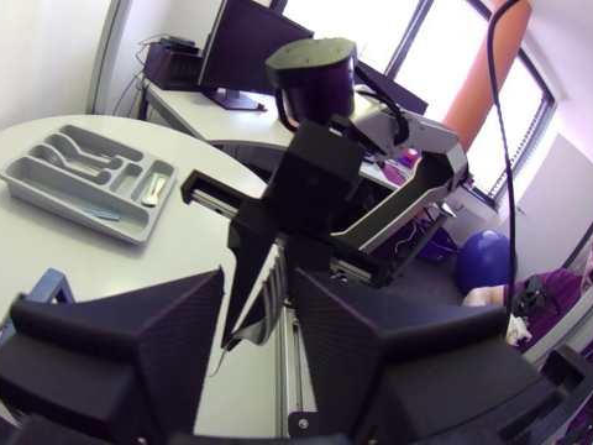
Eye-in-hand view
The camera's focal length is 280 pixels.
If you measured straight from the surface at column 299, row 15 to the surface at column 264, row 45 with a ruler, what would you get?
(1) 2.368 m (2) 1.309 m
2
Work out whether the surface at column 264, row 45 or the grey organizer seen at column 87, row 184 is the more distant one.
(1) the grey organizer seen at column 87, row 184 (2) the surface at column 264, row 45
2
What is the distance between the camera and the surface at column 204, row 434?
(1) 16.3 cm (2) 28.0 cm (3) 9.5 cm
2
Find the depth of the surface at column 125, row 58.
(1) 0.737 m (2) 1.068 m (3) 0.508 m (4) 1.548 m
2
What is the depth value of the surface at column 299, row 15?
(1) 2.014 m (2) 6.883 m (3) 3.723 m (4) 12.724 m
1
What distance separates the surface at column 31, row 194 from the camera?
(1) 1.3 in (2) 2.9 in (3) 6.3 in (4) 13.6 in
4
